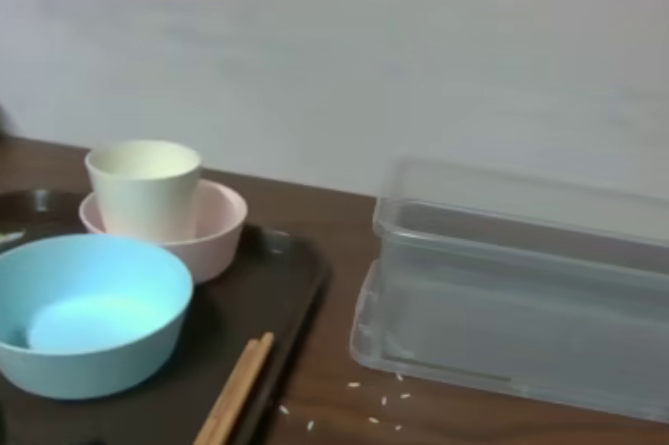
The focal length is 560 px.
Q1. nearer the camera? the light blue bowl at pixel (77, 300) or the black tray at pixel (257, 300)
A1. Looking at the light blue bowl at pixel (77, 300) and the black tray at pixel (257, 300), what sits nearer the lens is the light blue bowl.

Q2. What's the minimum gripper opening that fits around the small white cup at pixel (134, 161)?
A2. Measured across, the small white cup at pixel (134, 161) comes to 63 millimetres.

Q3. Next, the distance between the small white cup at pixel (134, 161) and the black tray at pixel (257, 300).
A3. From the small white cup at pixel (134, 161) to the black tray at pixel (257, 300) it is 134 millimetres.

